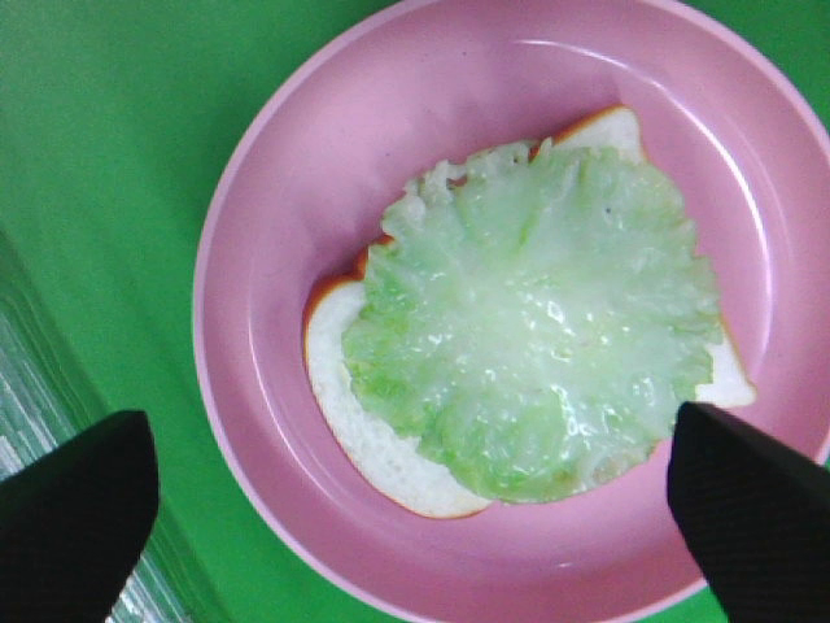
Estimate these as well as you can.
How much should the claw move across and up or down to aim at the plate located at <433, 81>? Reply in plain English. Depth aside, aligning with the plate located at <433, 81> needs a move of 0.008m right and 0.060m up.
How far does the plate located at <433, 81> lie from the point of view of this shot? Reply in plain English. The plate located at <433, 81> is at a depth of 0.204m.
